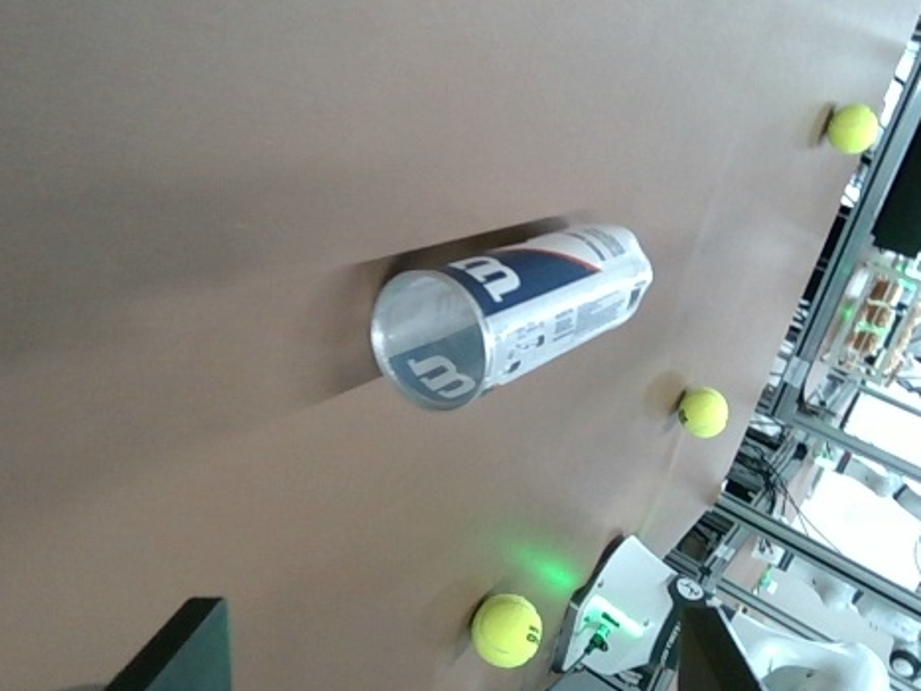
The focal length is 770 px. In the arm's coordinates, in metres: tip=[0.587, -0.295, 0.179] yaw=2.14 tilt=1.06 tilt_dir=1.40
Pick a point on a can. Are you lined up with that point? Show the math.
Can: at (464, 328)
Spot straight below the gripper: (11, 329)
Error right in the picture: about 0.175 m
Error up in the picture: about -0.093 m
Picture right, in the arm's axes = (cos(yaw), sin(yaw)) = (cos(2.14), sin(2.14)) = (-0.539, 0.842)
Picture up, in the arm's axes = (-sin(yaw), cos(yaw)) = (-0.842, -0.539)
Move = error right * picture right + error up * picture up = 0.175 * (-0.539, 0.842) + (-0.093) * (-0.842, -0.539) = (-0.016, 0.197) m
Goal = tip + move = (0.587, -0.295) + (-0.016, 0.197) = (0.571, -0.098) m
Length of the move = sqrt((-0.016)^2 + 0.197^2) = 0.198 m
Lined up (within 0.02 m)? 0.198 >= 0.02, so no
